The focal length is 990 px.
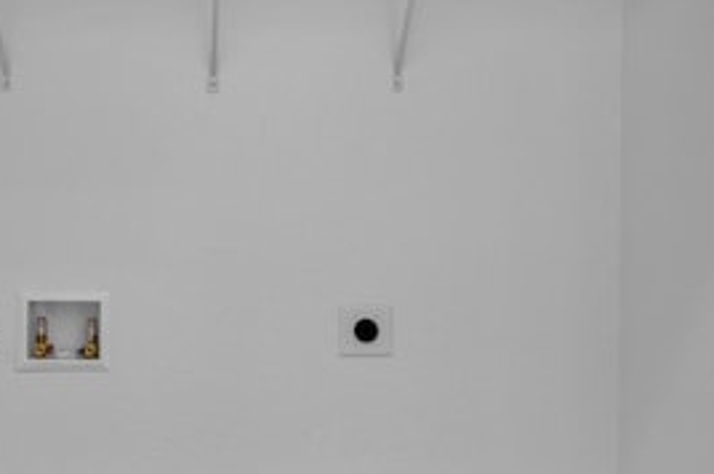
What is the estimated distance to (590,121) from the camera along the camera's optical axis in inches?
91.8

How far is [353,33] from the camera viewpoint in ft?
7.38

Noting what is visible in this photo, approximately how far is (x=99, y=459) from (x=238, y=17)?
1044 millimetres

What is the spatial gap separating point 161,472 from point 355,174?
0.80 metres

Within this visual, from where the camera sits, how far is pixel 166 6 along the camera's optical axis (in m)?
2.19

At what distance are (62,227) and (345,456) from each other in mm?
820

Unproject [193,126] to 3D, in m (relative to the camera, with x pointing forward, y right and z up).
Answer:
(2.21, -0.37, 0.25)

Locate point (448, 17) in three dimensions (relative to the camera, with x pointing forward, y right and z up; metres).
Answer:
(2.28, 0.20, 0.49)

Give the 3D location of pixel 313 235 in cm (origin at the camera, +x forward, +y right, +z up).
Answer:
(225, -10, 0)

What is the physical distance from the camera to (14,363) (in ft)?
7.06

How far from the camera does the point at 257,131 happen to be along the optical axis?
2.23m

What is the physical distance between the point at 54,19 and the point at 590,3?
120 centimetres

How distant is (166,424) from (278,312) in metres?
0.36

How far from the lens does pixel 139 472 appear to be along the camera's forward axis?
220cm

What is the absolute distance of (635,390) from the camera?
228cm

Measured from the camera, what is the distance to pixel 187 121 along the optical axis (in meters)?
2.21

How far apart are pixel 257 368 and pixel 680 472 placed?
88 centimetres

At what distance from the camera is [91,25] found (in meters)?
2.17
